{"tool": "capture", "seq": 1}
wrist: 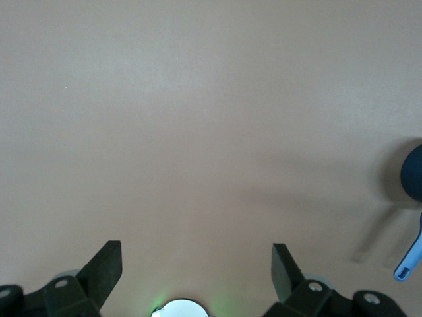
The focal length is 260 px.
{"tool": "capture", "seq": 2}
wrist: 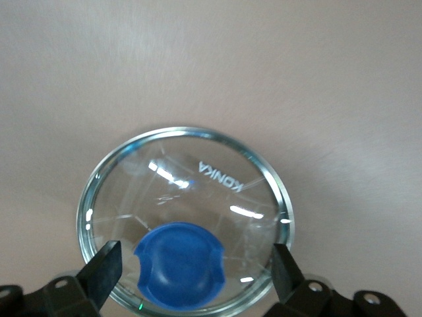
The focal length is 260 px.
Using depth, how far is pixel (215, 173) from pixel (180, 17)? About 11.5 cm.
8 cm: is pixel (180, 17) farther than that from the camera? Yes.
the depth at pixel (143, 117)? About 19.1 cm.
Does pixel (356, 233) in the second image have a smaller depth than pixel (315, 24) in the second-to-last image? Yes.
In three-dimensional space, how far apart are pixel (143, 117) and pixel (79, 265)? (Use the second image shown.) About 13.7 cm.
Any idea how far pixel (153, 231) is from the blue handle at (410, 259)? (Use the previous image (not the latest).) About 60.4 cm.
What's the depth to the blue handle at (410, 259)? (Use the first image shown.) About 55.3 cm.
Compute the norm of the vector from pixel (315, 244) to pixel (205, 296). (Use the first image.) About 33.4 cm.
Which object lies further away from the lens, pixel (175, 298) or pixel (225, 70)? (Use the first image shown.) Pixel (175, 298).
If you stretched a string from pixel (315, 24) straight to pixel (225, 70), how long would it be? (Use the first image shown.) About 22.4 cm.
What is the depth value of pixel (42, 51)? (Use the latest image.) About 17.9 cm.
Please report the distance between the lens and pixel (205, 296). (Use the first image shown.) About 71.3 cm.
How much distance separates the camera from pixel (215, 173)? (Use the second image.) About 20.1 cm.
